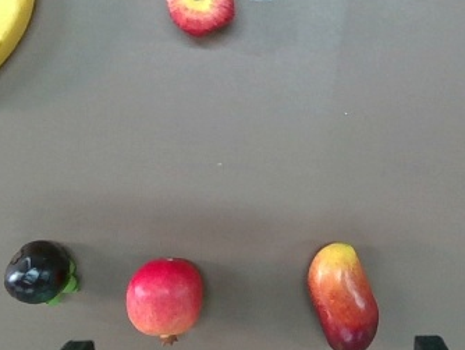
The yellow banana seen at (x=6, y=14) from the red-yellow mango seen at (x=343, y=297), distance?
17.1 inches.

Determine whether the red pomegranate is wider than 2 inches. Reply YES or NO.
YES.

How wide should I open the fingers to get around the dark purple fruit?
2.6 inches.

